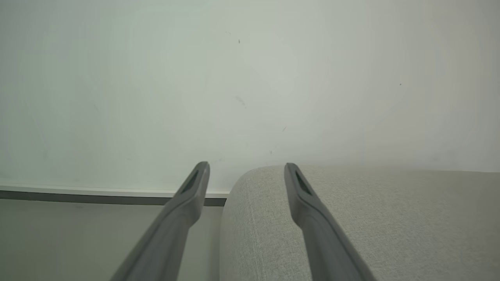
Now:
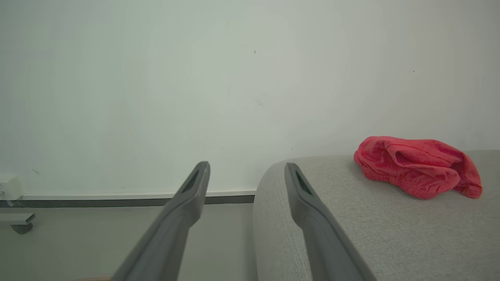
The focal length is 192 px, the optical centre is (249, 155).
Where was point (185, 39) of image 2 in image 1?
[159, 16]
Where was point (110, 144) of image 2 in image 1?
[58, 130]
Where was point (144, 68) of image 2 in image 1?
[106, 43]
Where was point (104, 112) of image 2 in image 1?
[52, 91]
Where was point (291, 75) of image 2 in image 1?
[277, 75]
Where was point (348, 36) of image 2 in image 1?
[340, 41]
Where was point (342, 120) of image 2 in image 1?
[324, 129]
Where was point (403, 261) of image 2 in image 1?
out of view
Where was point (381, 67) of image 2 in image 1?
[368, 78]
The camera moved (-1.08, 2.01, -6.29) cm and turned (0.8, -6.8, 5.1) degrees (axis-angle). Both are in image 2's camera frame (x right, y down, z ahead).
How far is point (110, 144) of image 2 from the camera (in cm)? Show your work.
Match in image 1: (58, 130)
Lens distortion: too large to triangulate
Estimated depth ≈ 70.5 cm
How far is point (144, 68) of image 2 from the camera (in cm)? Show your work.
Match in image 1: (106, 43)
Lens distortion: too large to triangulate
Estimated depth ≈ 60.0 cm
